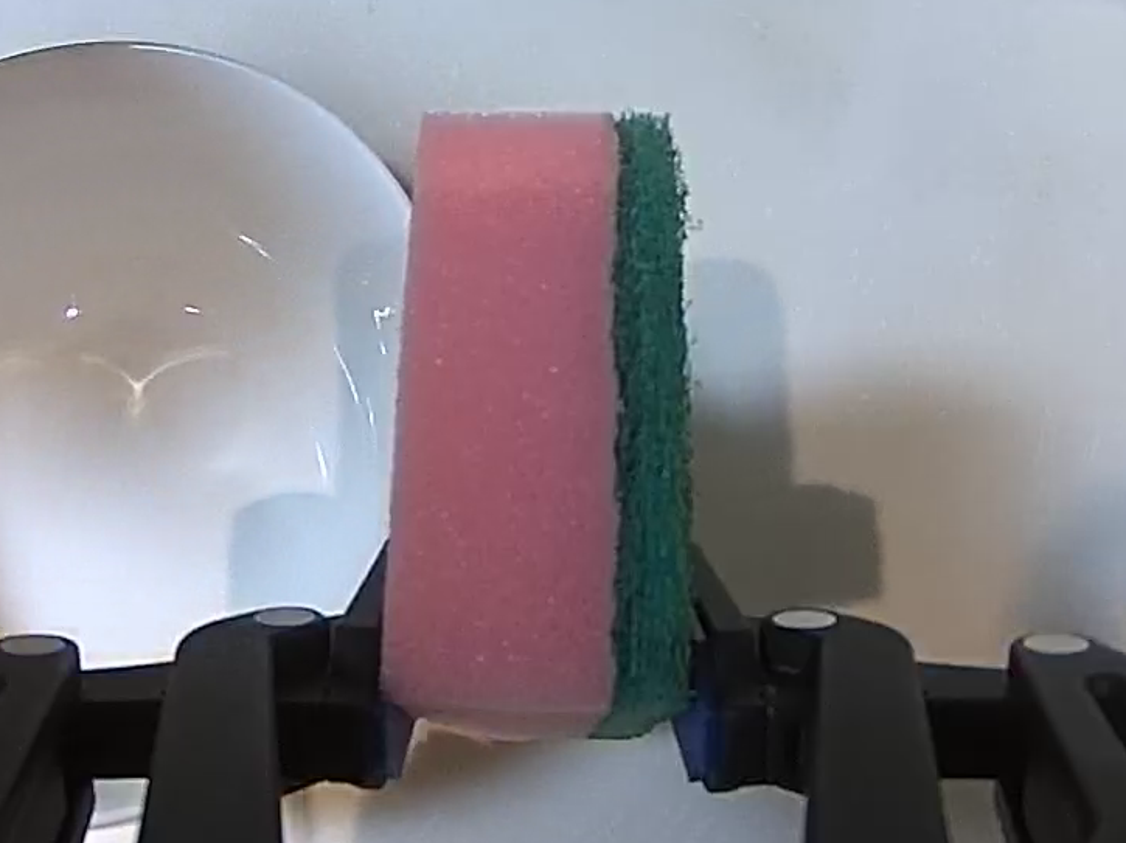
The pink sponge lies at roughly 10.0 cm from the camera.
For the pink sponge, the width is 1.9 cm.
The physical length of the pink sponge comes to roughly 5.8 cm.
